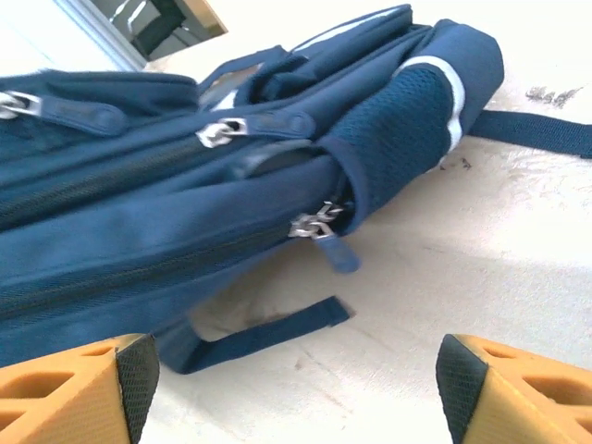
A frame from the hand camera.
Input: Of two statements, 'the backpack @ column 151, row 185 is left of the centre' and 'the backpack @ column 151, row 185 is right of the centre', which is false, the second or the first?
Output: the second
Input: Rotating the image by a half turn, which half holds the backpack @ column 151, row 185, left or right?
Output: right
